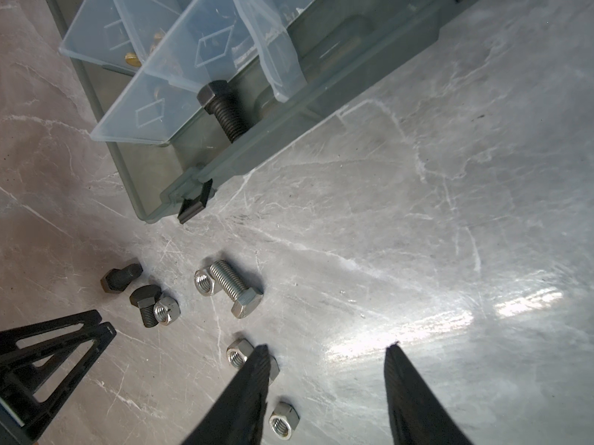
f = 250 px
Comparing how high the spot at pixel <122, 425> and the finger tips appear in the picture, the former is lower.
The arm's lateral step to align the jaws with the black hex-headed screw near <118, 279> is 233 mm left.
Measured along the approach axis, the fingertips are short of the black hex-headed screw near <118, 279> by 154 mm.
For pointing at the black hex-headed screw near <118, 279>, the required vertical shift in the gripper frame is down.
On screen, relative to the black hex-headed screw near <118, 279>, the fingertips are lower.
